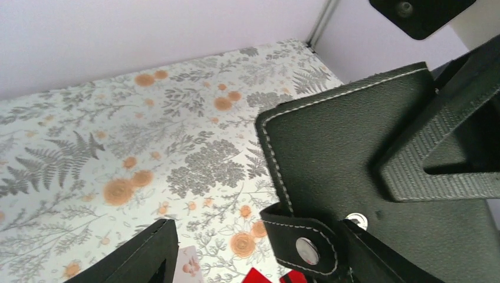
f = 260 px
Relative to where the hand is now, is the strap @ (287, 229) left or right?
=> right
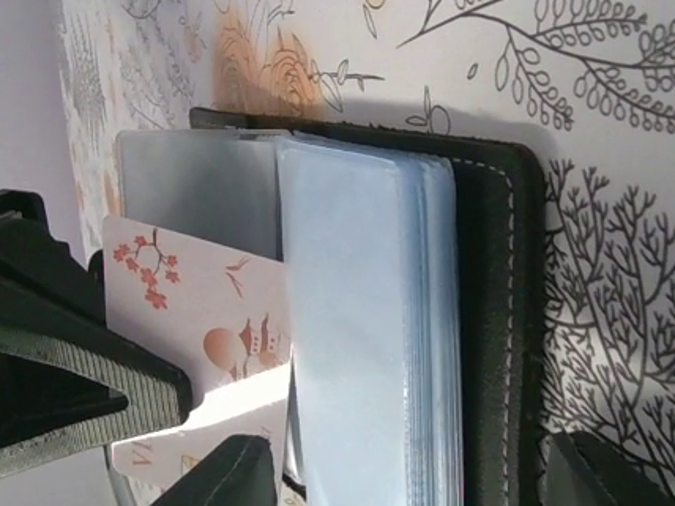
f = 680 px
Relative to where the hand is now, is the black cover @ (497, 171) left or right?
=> right
